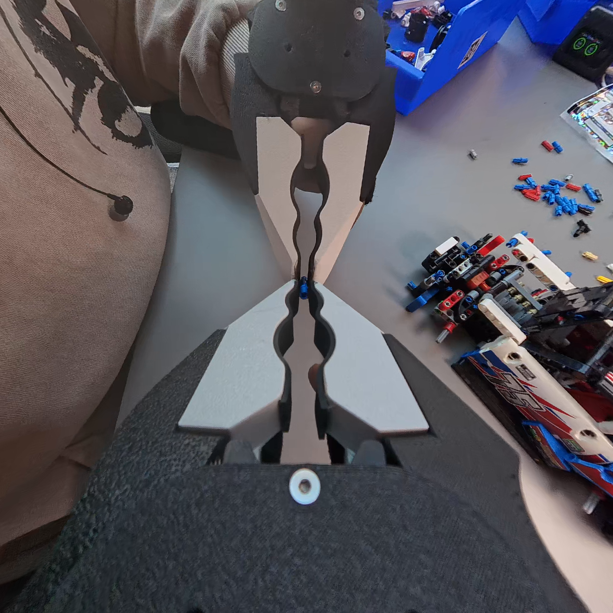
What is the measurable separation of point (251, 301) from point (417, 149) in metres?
0.278

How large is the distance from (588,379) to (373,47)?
0.238 meters

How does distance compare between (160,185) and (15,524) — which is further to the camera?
(160,185)

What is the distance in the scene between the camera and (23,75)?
0.146 m

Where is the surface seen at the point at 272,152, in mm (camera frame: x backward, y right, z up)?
(-142, -19, 85)

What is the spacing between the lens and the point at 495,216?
290mm

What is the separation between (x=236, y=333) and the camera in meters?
0.094

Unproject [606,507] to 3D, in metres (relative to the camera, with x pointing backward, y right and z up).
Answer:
(-0.198, 0.231, -0.155)

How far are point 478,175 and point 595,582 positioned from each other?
0.375 metres

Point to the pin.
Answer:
(303,287)

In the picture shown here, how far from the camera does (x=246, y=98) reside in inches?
5.45

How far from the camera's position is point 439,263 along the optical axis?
246mm

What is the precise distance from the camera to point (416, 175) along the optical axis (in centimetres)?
30.3

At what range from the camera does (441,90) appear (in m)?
0.359

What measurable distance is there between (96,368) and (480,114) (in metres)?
0.514

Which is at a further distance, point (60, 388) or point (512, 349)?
point (512, 349)

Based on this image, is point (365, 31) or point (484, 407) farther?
point (484, 407)

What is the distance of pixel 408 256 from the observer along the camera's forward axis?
0.264 metres
